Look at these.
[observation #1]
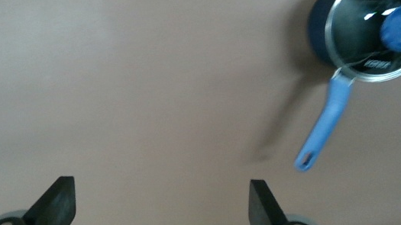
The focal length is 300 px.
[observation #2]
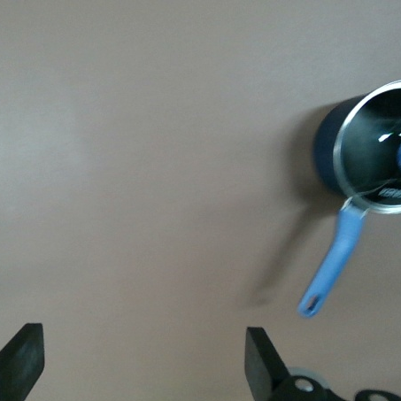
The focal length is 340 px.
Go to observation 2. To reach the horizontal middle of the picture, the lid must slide left.
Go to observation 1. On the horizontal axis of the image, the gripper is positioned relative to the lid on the left.
